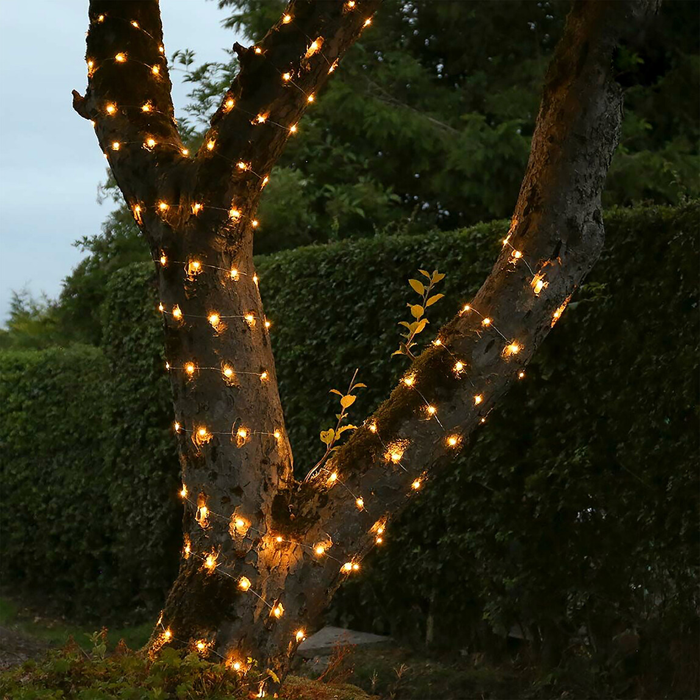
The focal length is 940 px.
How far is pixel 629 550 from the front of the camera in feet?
15.0

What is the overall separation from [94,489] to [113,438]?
1.98ft

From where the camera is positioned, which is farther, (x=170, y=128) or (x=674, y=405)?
(x=674, y=405)

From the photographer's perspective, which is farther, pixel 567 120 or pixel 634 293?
pixel 634 293

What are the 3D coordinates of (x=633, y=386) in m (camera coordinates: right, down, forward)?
(1.38, 0.18, 4.57)

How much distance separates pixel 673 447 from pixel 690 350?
1.51 feet

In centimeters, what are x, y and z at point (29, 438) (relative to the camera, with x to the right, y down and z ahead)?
(-290, 80, 852)

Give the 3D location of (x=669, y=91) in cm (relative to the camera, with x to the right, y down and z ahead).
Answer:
(333, -270, 984)

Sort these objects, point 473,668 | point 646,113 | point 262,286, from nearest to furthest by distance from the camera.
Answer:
point 473,668 < point 262,286 < point 646,113

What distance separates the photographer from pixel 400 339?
5.55 m

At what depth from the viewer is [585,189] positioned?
312 cm

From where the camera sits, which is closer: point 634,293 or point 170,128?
point 170,128

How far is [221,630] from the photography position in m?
2.99

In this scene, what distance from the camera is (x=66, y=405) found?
325 inches

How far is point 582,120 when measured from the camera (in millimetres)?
3150

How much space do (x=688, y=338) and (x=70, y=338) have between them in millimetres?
8329

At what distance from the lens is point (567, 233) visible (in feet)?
10.3

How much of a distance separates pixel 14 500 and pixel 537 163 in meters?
6.80

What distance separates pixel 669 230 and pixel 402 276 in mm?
1645

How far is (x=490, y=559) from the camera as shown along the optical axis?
506cm

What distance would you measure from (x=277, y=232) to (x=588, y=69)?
6042mm

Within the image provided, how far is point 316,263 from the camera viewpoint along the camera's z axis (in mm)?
6141

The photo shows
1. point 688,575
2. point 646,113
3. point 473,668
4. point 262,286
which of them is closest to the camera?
point 688,575
